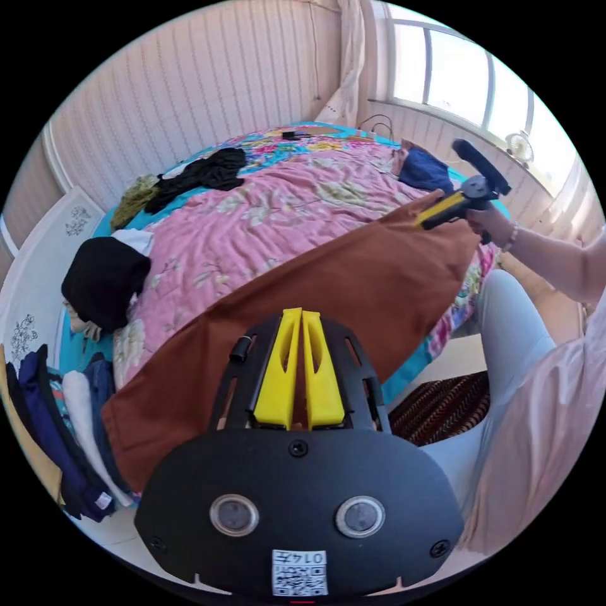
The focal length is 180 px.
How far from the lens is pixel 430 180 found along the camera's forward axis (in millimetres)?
503

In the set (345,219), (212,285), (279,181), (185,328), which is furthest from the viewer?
(279,181)

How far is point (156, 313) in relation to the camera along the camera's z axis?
340 millimetres

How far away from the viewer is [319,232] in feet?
1.38

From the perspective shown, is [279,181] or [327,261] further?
[279,181]

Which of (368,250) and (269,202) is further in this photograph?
(269,202)

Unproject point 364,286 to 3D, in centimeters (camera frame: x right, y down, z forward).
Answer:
(11.7, -4.4, 33.2)

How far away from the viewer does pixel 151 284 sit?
1.243 ft

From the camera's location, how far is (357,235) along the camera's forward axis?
15.66 inches

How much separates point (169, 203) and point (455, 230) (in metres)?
1.16

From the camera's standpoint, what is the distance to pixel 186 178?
2.196 ft

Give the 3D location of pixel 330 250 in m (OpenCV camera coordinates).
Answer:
(0.058, -0.128, 0.377)

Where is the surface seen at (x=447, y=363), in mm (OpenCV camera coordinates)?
(810, 306, 786)

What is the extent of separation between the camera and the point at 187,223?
47.4 centimetres

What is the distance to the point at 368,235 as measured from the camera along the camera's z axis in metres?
0.40

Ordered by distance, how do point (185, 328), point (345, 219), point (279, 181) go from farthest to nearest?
point (279, 181) → point (345, 219) → point (185, 328)

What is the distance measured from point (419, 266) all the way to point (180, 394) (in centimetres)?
54.0

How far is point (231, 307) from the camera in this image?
30.6 cm

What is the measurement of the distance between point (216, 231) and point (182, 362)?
0.36m

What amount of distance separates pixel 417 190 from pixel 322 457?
0.81m

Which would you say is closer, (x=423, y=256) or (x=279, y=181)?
(x=423, y=256)

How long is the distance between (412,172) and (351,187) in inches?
13.18

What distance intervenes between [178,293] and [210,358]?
0.684 ft
